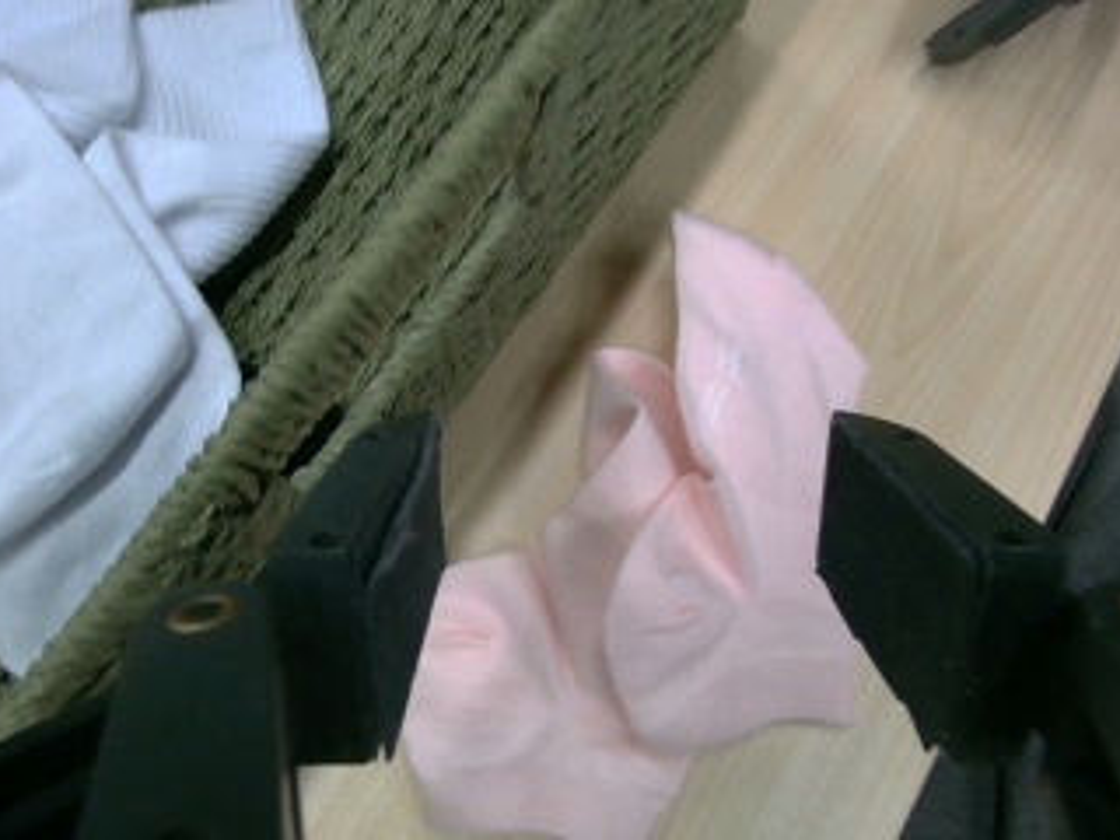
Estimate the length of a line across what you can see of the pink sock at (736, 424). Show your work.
True size: about 14.7 cm
Endpoints: (729, 738), (741, 241)
Size in pixels = sqrt((741 - 729)^2 + (738 - 241)^2) = 497 px
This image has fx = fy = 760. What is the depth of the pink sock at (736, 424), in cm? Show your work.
Distance = focal length * true size / size in pixels = 760 * 14.7 / 497 = 22.5 cm
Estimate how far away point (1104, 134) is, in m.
0.293
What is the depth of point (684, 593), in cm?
19.5
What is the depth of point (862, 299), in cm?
26.5
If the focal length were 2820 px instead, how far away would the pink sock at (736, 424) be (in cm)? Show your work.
Distance = focal length * true size / size in pixels = 2820 * 14.7 / 497 = 83.4 cm
